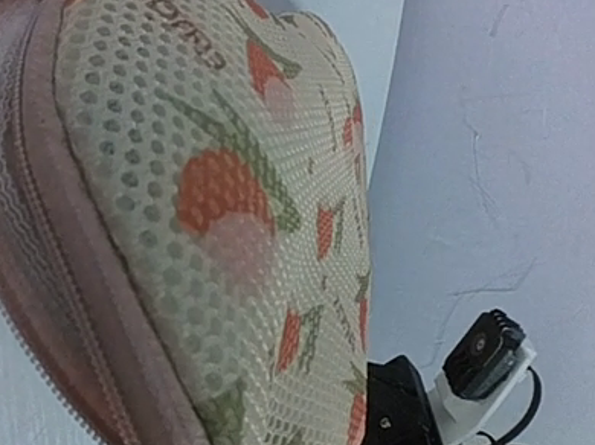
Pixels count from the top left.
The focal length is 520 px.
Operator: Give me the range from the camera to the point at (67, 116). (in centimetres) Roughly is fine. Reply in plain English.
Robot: That's 7 cm.
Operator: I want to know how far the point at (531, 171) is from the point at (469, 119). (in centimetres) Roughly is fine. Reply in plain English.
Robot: Approximately 10 cm.
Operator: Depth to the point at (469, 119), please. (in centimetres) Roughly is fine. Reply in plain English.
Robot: The depth is 60 cm.
